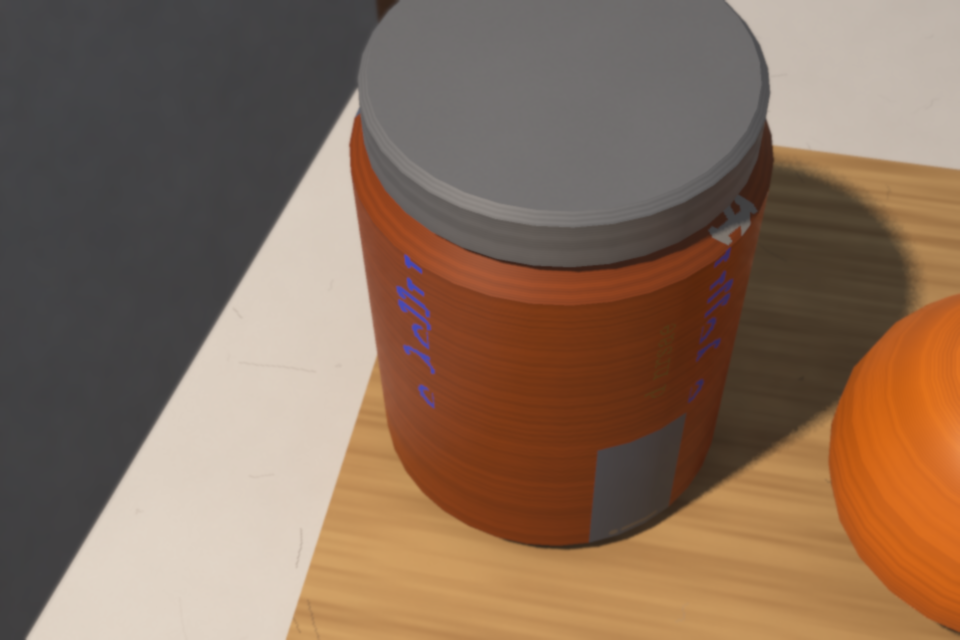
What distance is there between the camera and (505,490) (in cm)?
29.8

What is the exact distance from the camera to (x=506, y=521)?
1.017 feet

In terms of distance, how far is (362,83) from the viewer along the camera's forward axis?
0.821ft

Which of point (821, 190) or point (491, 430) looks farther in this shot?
point (821, 190)

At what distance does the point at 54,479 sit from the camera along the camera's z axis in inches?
25.41

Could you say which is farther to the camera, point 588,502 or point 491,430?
point 588,502

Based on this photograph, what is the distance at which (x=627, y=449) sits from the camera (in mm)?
285

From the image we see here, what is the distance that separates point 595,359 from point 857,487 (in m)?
0.071

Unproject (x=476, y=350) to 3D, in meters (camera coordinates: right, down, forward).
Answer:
(-0.001, 0.006, 0.258)

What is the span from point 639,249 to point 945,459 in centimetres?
8.2

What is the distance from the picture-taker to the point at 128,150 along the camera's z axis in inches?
24.86

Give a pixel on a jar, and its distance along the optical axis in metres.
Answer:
[558,248], 0.233 metres

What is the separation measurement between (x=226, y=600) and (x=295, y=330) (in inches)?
3.28

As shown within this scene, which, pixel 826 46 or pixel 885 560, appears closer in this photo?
pixel 885 560

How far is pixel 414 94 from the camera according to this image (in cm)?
24.7

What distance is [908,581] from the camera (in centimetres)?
27.7

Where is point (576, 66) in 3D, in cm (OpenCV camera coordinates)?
(1.9, -4.9, 25.0)

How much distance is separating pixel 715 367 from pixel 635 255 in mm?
59
